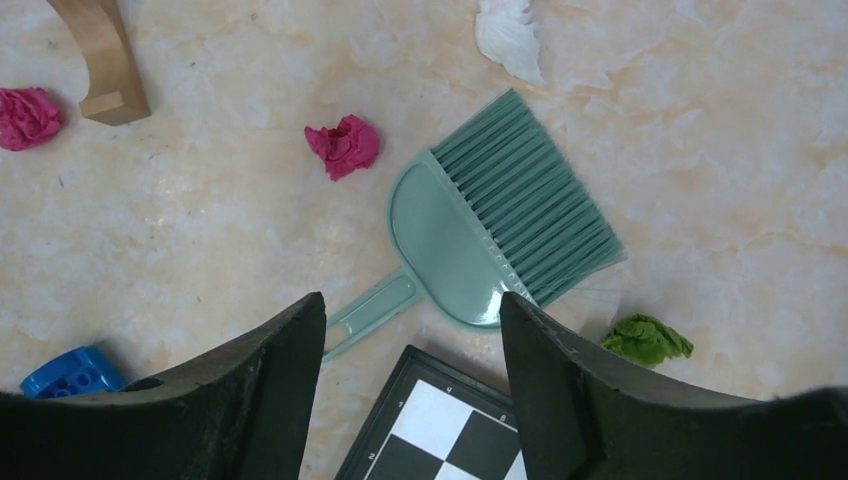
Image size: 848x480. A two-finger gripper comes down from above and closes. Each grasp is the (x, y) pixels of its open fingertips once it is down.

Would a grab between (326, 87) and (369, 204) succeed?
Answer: Yes

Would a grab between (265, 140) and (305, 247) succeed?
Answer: No

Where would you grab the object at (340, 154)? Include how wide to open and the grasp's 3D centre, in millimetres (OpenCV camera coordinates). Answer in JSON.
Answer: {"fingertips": [[317, 181], [380, 111]], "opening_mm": 56, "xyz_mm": [-45, -57, 257]}

